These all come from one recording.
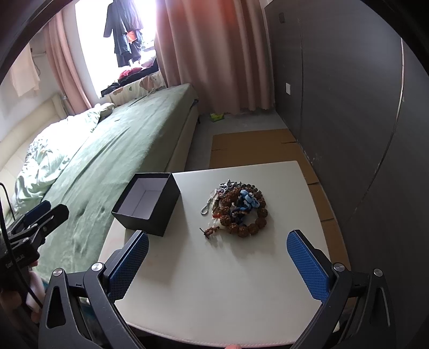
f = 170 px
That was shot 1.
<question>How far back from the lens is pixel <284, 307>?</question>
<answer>0.168 meters</answer>
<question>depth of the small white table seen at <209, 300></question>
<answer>0.196 meters</answer>
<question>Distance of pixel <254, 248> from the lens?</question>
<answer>0.243 meters</answer>
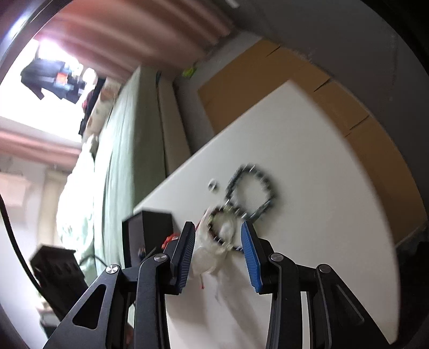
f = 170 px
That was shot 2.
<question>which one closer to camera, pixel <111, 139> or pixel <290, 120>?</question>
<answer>Pixel <290, 120></answer>
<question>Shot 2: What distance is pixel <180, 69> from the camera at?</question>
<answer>1.176 meters</answer>
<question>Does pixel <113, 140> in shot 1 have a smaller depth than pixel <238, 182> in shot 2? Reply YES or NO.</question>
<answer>NO</answer>
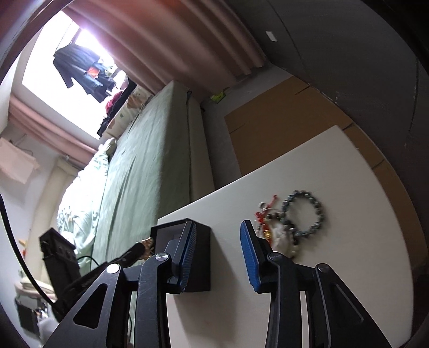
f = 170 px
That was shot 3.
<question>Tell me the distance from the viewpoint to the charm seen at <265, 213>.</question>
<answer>0.228 meters</answer>
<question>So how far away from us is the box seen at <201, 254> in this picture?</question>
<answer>0.239 meters</answer>
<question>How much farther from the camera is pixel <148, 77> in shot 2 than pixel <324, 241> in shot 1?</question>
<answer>0.709 meters</answer>
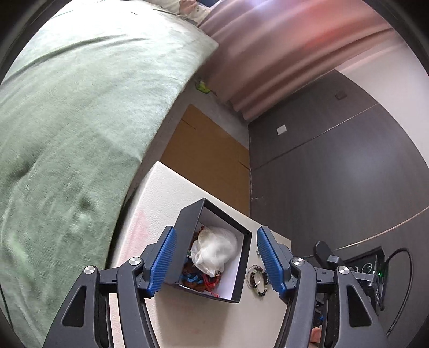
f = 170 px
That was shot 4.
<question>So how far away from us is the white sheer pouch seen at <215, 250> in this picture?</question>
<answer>0.204 meters</answer>
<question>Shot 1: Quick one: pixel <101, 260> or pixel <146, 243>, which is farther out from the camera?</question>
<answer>Pixel <101, 260></answer>
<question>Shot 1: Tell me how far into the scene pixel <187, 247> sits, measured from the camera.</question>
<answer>0.264 meters</answer>
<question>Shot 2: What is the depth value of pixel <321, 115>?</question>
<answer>0.138 meters</answer>
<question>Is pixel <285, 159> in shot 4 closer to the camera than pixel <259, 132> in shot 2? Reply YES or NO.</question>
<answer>NO</answer>
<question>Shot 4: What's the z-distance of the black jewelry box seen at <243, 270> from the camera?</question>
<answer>0.207 meters</answer>
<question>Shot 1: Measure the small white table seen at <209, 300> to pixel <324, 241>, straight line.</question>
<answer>0.201 meters</answer>
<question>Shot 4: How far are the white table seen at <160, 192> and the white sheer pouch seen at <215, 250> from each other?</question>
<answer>0.111 meters</answer>
